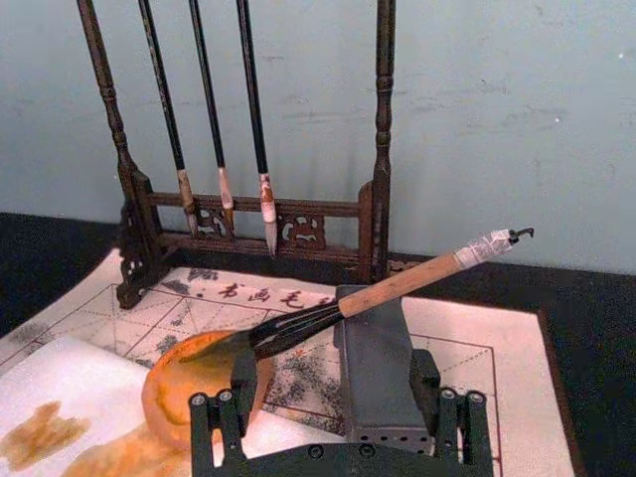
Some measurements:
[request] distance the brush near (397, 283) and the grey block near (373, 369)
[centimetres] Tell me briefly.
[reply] The brush near (397, 283) and the grey block near (373, 369) are 5.5 centimetres apart.
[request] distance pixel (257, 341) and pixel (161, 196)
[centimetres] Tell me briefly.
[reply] Pixel (257, 341) and pixel (161, 196) are 19.4 centimetres apart.
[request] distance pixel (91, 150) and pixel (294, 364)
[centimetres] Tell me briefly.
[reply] Pixel (91, 150) and pixel (294, 364) are 45.0 centimetres apart.
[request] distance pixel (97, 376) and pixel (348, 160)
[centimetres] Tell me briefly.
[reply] Pixel (97, 376) and pixel (348, 160) are 32.1 centimetres apart.
